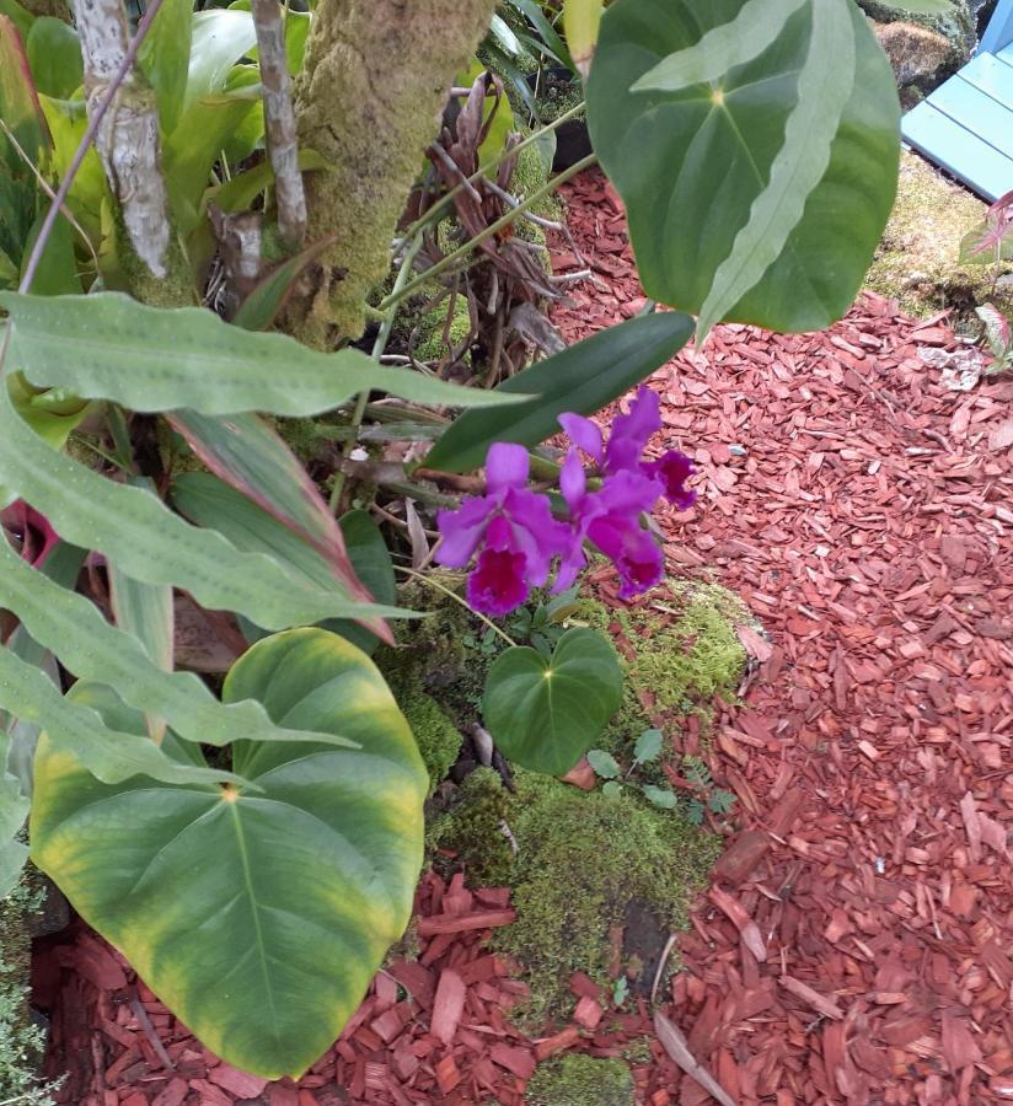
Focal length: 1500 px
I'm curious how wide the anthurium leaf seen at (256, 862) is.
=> ~11.0 inches.
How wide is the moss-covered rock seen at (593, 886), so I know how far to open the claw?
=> ~9.0 inches.
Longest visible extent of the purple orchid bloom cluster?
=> ~7.2 inches.
